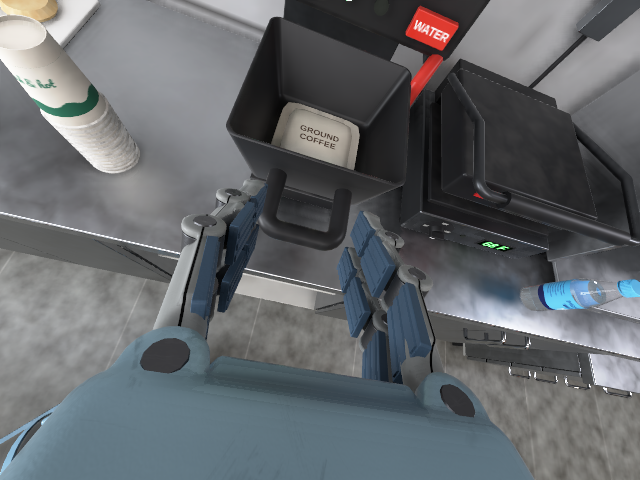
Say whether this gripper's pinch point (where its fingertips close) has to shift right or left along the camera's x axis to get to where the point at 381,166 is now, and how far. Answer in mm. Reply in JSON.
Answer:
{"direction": "right", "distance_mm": 71}

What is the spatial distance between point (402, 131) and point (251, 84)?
0.14 m

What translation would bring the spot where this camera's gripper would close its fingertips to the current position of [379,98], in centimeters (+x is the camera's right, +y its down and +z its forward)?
(7.8, -16.6, 13.8)

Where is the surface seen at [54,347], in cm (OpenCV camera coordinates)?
(-120.6, 48.8, 112.5)

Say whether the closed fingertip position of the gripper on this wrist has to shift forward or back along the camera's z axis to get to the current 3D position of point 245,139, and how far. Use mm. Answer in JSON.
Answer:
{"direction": "forward", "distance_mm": 37}

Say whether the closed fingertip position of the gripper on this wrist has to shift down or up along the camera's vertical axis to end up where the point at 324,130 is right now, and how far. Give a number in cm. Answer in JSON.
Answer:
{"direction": "up", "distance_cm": 12.3}

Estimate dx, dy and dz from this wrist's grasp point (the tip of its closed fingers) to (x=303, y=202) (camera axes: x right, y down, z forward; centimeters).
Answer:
(-2.9, -8.9, 42.4)

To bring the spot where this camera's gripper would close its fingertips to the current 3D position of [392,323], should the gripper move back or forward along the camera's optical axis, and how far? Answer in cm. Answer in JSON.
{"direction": "back", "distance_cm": 5.4}

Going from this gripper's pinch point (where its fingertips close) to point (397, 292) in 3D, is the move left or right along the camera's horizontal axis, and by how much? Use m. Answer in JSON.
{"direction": "right", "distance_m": 0.042}

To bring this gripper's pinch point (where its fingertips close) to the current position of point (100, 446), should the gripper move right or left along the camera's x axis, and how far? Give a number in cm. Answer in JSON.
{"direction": "left", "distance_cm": 1.9}

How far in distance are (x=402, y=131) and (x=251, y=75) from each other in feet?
0.47

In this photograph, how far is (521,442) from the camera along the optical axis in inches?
59.12

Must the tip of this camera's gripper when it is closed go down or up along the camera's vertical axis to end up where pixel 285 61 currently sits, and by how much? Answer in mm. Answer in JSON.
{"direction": "up", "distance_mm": 195}

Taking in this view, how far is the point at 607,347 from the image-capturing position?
0.65m

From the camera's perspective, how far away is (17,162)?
0.46 m

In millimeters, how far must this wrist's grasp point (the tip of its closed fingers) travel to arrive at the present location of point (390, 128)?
182

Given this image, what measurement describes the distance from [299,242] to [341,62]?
204 millimetres

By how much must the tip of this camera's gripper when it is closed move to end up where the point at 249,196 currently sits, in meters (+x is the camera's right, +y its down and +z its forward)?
(-0.027, -0.024, -0.023)

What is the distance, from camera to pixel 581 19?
0.54 m

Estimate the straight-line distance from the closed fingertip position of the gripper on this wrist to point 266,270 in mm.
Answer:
372
